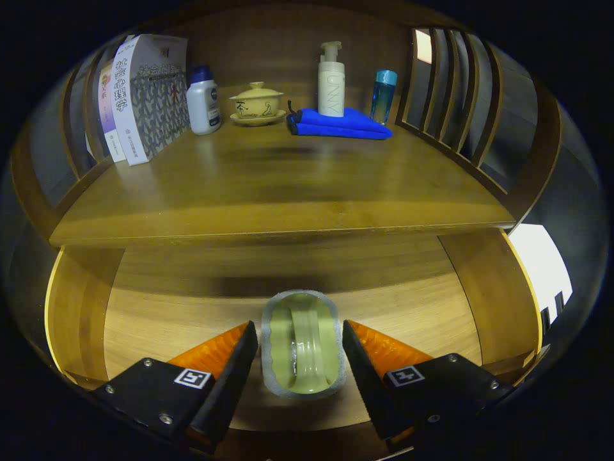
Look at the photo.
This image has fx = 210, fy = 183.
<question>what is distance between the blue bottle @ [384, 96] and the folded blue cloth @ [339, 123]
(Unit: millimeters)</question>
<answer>122 millimeters</answer>
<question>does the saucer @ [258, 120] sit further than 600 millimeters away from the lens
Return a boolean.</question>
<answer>false</answer>
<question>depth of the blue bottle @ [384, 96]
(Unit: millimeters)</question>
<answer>256 millimeters</answer>
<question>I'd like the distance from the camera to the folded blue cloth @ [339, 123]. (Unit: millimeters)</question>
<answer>243 millimeters</answer>
